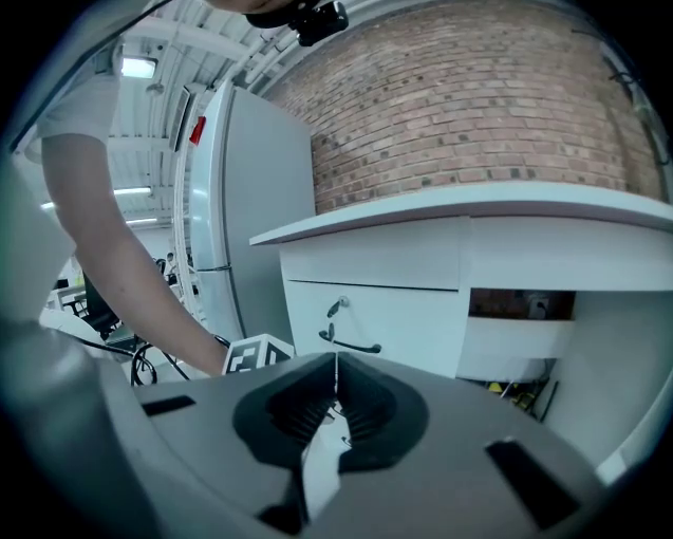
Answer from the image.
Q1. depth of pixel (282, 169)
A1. approximately 66.2 cm

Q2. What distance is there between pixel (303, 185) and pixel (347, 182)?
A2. approximately 23.3 cm

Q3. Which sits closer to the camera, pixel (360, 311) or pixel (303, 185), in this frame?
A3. pixel (360, 311)

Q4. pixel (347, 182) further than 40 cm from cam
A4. yes

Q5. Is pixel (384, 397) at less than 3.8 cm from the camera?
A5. no

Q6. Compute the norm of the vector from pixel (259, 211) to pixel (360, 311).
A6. approximately 57.4 cm

